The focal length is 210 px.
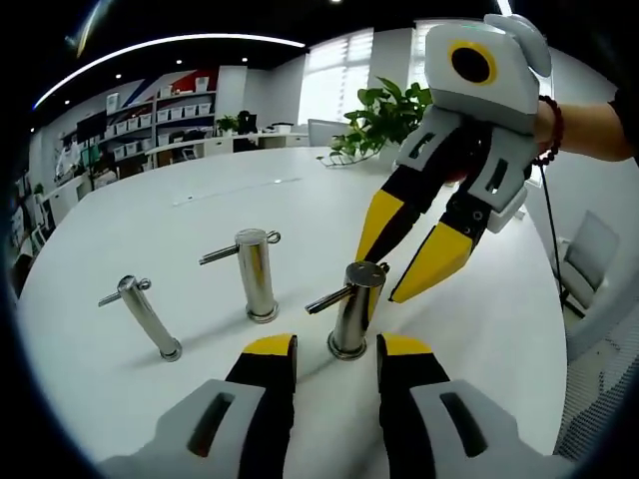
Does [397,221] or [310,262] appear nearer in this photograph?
[397,221]

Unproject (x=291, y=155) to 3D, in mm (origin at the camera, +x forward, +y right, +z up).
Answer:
(834, -178, 374)

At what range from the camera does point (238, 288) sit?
16.6cm

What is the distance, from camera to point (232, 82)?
3648 mm

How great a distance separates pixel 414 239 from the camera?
27.7cm

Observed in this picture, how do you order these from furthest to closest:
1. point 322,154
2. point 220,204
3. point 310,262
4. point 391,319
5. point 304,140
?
point 304,140
point 322,154
point 220,204
point 310,262
point 391,319

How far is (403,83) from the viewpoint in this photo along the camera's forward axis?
6.626ft

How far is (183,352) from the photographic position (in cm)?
10.3

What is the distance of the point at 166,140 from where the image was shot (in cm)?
317.5

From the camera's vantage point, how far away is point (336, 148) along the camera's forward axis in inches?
25.35

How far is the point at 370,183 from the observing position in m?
0.523

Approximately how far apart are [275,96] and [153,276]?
5.778 metres

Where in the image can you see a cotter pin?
[328, 299]

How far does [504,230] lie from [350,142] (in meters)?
0.553

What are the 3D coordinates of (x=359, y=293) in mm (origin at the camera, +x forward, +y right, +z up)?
(94, 12, -23)

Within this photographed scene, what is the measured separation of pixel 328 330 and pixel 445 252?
3.80 inches

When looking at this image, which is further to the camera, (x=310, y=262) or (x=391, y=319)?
(x=310, y=262)

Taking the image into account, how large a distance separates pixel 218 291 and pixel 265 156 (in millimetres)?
758
